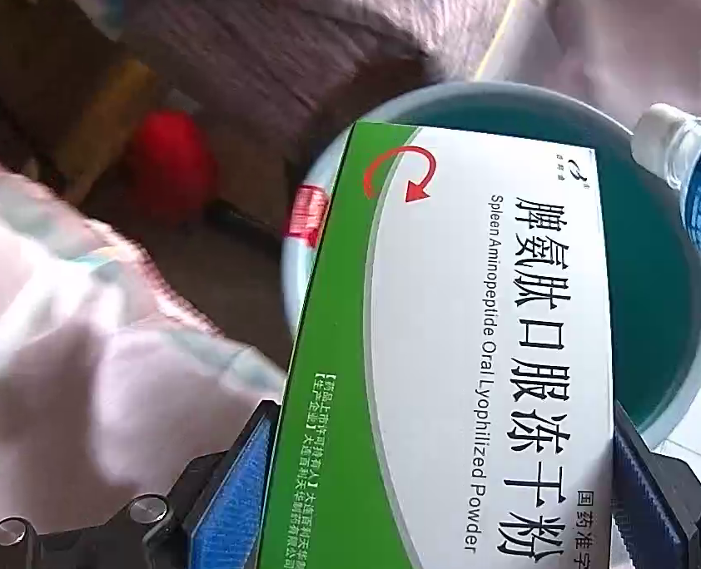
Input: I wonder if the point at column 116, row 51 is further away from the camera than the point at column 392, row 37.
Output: yes
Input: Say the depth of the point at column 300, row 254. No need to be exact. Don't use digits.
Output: twenty-five centimetres
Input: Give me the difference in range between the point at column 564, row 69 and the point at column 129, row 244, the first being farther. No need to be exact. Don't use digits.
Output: twenty centimetres
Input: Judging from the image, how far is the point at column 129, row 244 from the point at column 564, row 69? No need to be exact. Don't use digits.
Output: forty-one centimetres
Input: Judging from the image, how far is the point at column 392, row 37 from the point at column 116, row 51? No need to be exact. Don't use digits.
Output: forty-five centimetres
